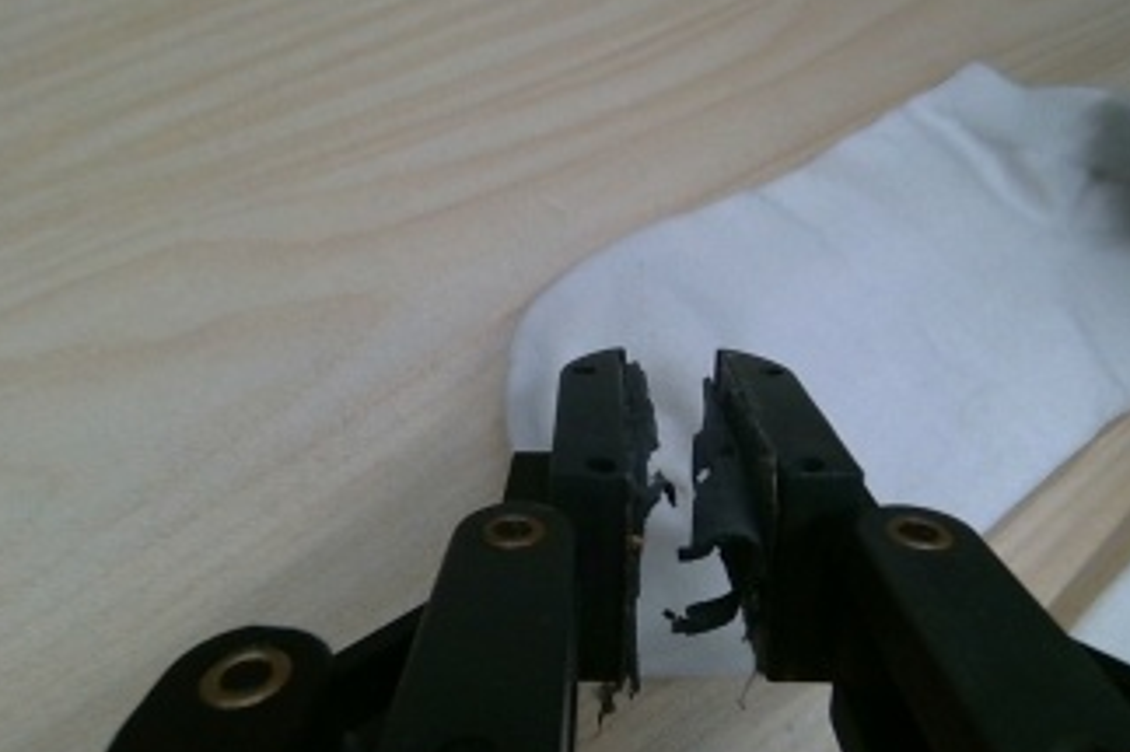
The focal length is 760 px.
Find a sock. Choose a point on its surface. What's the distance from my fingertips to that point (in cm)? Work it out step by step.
Where the fingertips would meet: pixel (674, 421), depth ≈ 11.2 cm
Sock: pixel (946, 288), depth ≈ 16.3 cm
Forward = object depth - fingertip depth = 16.3 - 11.2 = 5.1 cm
Right of the fingertips ≈ 6.4 cm
Down from the fingertips ≈ -2.6 cm
Total distance = √(forward² + right² + down²) = √(5.1² + 6.4² + (-2.6)²) = 8.6 cm
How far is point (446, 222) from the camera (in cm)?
14.7
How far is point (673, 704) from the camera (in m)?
0.116
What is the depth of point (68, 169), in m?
0.138
